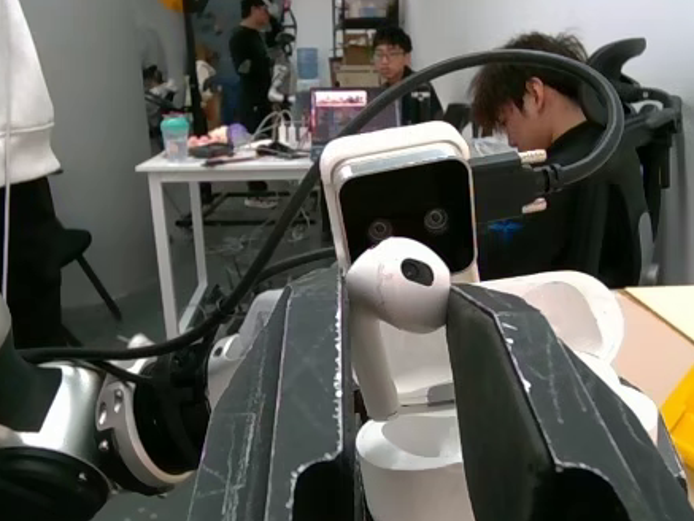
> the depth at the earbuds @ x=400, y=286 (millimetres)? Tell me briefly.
Estimated at 100 mm.
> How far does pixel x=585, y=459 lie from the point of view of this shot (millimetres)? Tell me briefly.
Somewhere near 60 mm.
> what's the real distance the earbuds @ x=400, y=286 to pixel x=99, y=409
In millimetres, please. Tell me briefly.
~260 mm
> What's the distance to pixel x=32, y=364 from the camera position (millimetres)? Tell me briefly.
Estimated at 307 mm.
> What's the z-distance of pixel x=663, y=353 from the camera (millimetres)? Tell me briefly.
Looks like 591 mm.
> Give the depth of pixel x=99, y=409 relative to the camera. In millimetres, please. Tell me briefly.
312 mm from the camera.
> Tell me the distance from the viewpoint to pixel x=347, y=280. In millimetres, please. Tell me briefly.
Maybe 106 mm.
